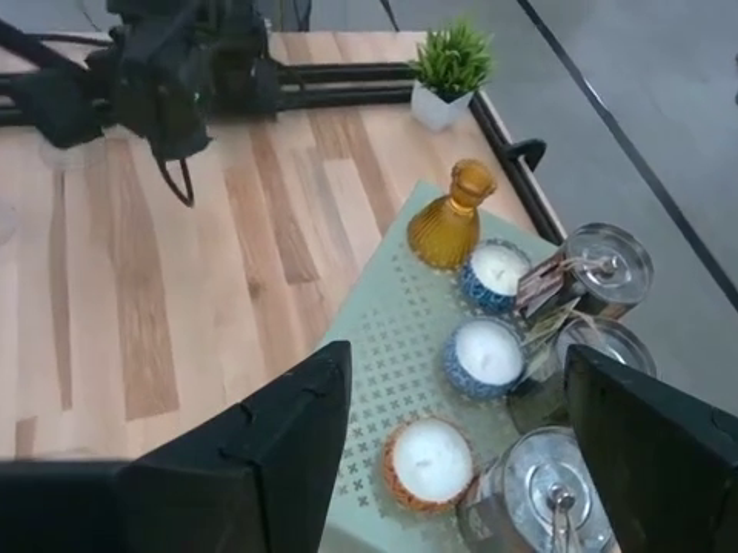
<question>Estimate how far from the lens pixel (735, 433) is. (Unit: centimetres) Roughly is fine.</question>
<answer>6 cm</answer>
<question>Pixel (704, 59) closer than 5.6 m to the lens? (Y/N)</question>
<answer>Y</answer>
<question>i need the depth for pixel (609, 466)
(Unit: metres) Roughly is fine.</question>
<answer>0.08 m</answer>
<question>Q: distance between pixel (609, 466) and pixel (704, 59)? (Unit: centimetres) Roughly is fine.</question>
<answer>364 cm</answer>
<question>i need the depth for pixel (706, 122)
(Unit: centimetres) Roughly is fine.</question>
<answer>249 cm</answer>
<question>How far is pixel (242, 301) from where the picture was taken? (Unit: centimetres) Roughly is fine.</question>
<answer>57 cm</answer>
